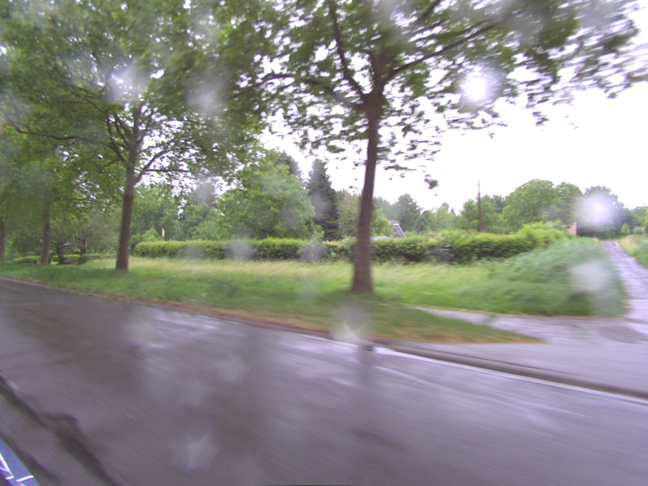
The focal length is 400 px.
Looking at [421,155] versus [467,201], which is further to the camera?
[467,201]

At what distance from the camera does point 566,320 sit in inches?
484

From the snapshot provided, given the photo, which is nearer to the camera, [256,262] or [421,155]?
[421,155]

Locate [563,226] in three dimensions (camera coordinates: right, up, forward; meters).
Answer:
(24.53, 1.65, 42.12)

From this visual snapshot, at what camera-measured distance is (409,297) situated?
683 inches

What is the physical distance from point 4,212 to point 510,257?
125 ft

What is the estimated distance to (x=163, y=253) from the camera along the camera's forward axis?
45.2 m

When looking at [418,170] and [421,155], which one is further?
[418,170]

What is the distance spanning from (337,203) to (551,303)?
161 ft

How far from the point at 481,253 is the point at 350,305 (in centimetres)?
1781

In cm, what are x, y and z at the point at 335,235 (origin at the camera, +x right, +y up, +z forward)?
(165, 112, 6016)

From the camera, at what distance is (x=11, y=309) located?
10536 millimetres

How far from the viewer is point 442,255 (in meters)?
26.2

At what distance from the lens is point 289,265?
29019 mm

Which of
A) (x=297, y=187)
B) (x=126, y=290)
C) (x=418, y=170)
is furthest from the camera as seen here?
(x=297, y=187)

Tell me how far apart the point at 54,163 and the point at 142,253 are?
2613 centimetres

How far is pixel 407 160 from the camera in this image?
567 inches

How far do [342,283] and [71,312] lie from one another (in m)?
14.2

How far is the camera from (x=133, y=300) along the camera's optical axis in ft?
35.7

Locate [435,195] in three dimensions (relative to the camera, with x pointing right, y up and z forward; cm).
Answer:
(360, 151, 1322)

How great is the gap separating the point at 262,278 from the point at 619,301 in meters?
17.6

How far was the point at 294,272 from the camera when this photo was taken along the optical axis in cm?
2858

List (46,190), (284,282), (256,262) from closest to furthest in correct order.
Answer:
(284,282) < (46,190) < (256,262)
